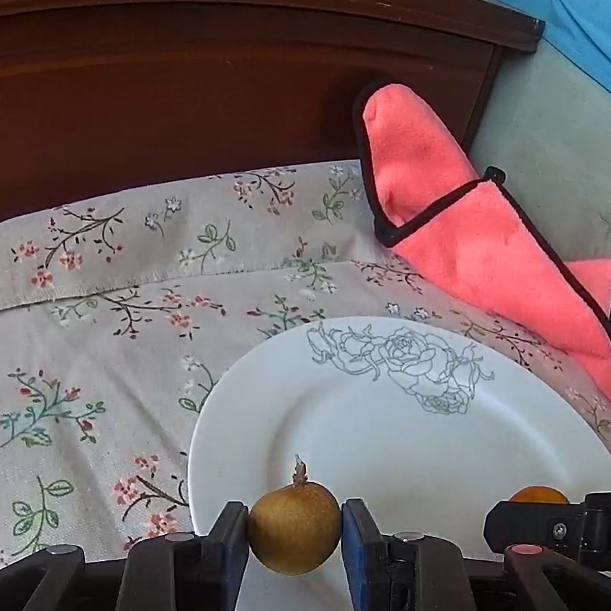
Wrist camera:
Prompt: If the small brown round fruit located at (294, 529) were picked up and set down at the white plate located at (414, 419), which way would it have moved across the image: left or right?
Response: Right.

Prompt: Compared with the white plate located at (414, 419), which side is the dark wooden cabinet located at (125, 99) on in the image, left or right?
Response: Left.

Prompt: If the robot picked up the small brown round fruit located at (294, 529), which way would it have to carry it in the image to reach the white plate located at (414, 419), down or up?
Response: Up.

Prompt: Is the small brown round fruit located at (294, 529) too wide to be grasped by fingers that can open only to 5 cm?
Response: No.

